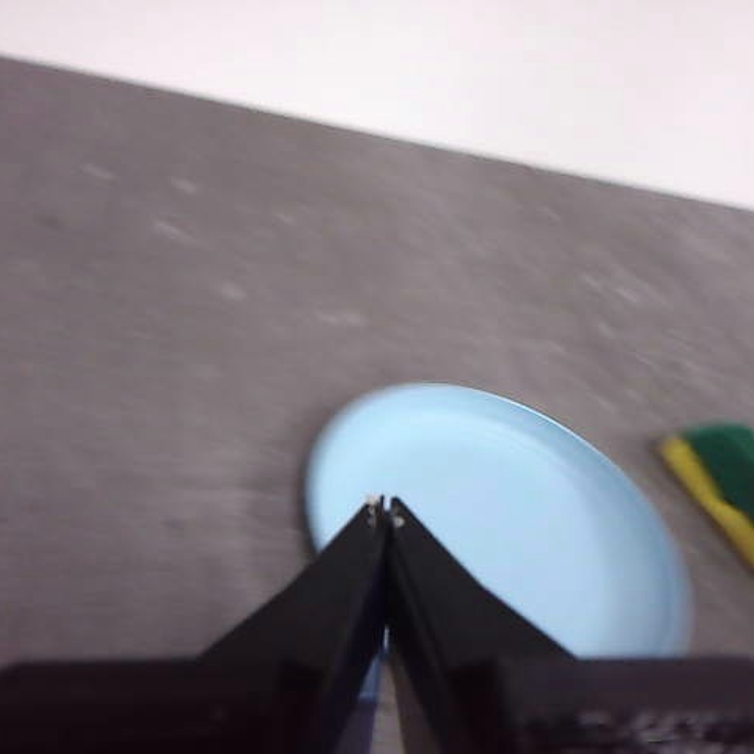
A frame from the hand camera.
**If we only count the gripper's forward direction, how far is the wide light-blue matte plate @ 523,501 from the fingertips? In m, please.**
around 0.241m

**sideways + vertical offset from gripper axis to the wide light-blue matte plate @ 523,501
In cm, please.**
right by 8.0cm and down by 13.7cm

